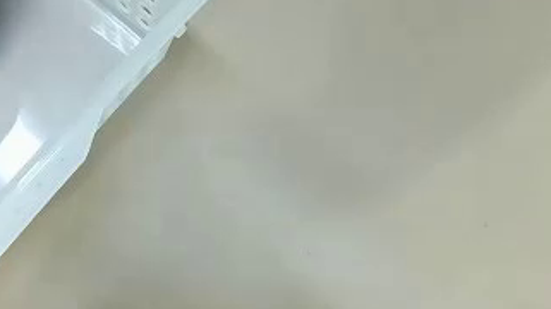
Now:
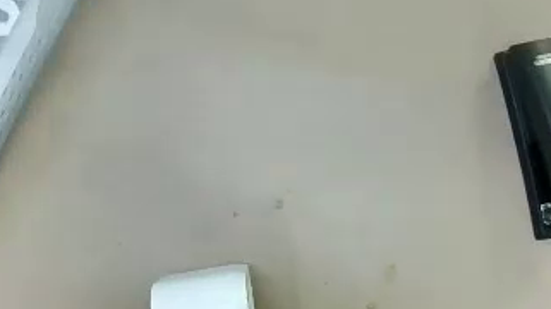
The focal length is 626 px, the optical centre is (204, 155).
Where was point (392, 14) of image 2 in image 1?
[524, 219]
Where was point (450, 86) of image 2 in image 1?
out of view
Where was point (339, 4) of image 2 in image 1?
[468, 190]
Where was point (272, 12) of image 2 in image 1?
[385, 180]
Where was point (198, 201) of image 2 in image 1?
out of view
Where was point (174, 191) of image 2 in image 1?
out of view
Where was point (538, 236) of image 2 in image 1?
out of view
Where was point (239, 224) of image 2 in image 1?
out of view
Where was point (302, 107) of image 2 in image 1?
out of view
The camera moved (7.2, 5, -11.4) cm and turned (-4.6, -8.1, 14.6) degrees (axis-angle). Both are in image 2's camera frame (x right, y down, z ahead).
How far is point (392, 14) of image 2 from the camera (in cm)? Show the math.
Match in image 1: (524, 219)
Lens distortion: too large to triangulate
Depth by eye ≈ 35.3 cm
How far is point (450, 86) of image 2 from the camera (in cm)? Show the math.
Match in image 1: out of view, so can't triangulate
Depth by eye ≈ 34.2 cm
